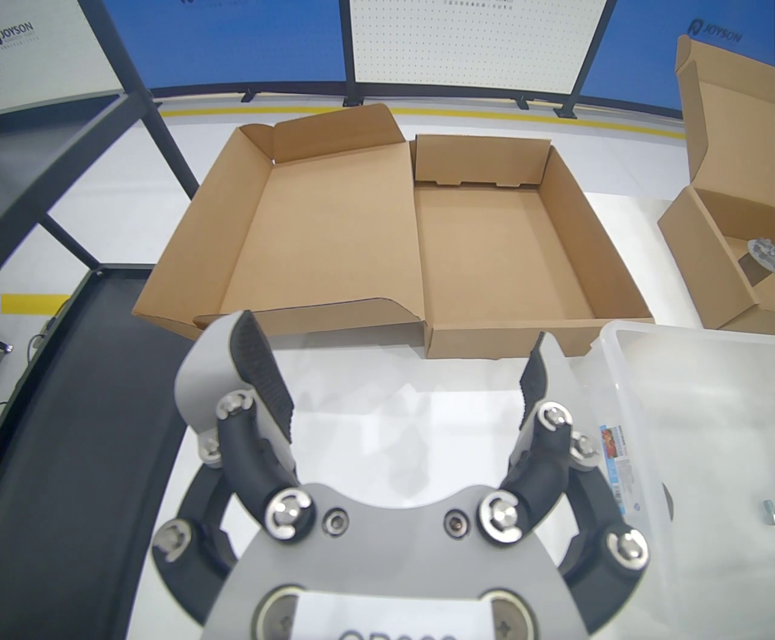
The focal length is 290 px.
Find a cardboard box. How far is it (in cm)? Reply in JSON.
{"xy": [310, 225], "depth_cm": 34.3}
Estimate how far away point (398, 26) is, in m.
1.342
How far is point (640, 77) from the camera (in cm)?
131.2
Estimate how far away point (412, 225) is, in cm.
31.5
